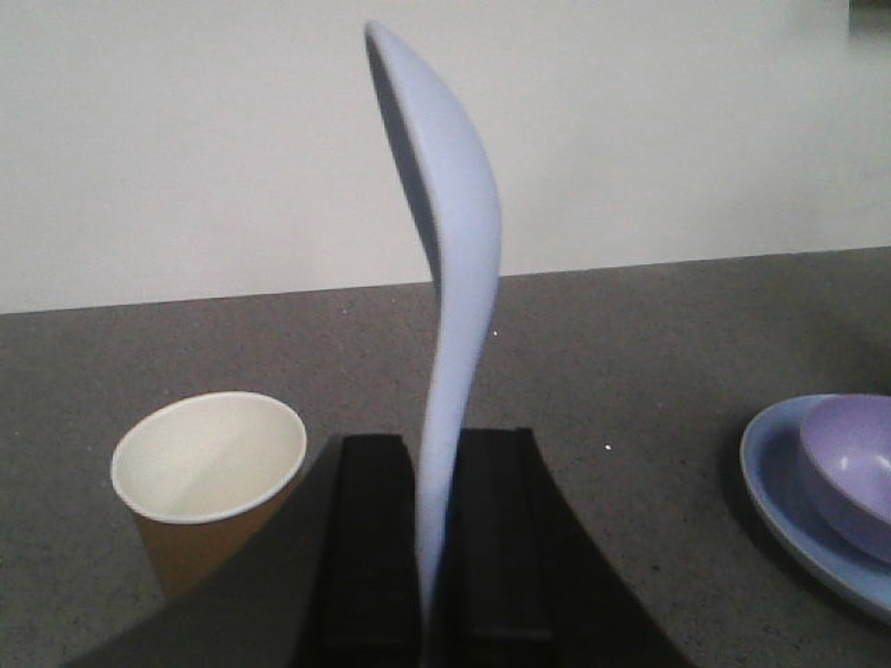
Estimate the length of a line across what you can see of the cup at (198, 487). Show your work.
Physical size ~ 8.4 cm
Edge pixels: (135, 519), (305, 434)
Size in pixels = sqrt((305 - 135)**2 + (519 - 434)**2) = 190 px
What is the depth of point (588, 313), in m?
0.715
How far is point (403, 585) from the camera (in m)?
0.081
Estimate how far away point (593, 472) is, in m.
0.509
